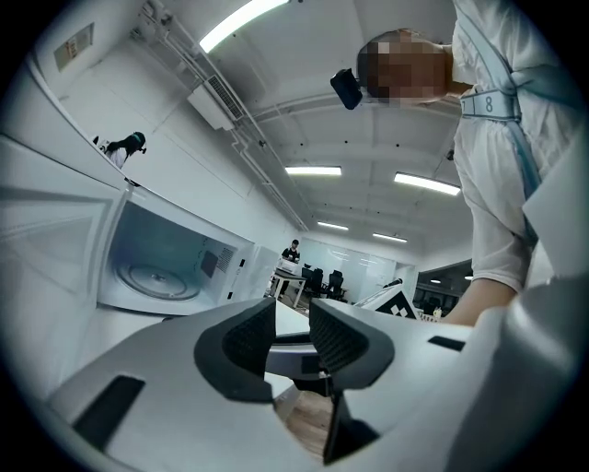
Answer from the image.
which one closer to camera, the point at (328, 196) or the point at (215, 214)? The point at (215, 214).
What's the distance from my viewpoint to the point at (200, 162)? 7.5 ft.
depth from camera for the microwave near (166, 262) 1.3 ft.
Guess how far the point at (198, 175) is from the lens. 7.7 ft.
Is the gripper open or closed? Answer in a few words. The gripper is open.
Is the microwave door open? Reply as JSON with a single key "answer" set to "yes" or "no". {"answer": "yes"}
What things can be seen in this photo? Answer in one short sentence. A gripper with black fingers, a white microwave, a few people, a table, some dark chairs and ceiling lights are in view.
